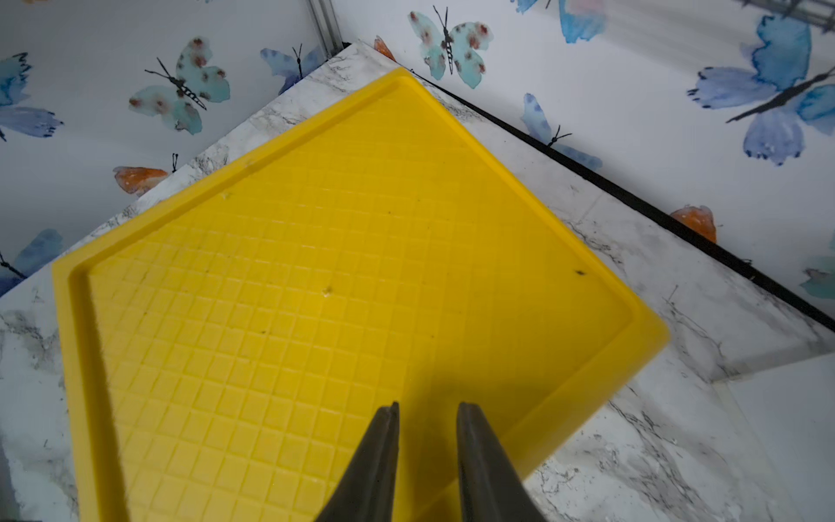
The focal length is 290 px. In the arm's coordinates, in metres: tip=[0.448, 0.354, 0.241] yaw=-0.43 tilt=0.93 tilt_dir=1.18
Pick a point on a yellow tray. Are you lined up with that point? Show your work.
Yellow tray: at (361, 272)
Going straight down, the gripper lands at: (422, 425)
Offset right in the picture ≈ -0.026 m
Offset up in the picture ≈ 0.055 m
Picture right, in the arm's axes = (cos(yaw), sin(yaw)) = (cos(-0.43), sin(-0.43)) = (0.909, -0.417)
Picture up, in the arm's axes = (-sin(yaw), cos(yaw)) = (0.417, 0.909)
Move = offset right × picture right + offset up × picture up = -0.026 × (0.909, -0.417) + 0.055 × (0.417, 0.909) = (-0.001, 0.061) m
Goal = tip + move = (0.448, 0.354) + (-0.001, 0.061) = (0.447, 0.415) m
Length of the move = √((-0.001)² + 0.061²) = 0.061 m
Lined up (within 0.02 m)? 0.061 ≥ 0.02, so no
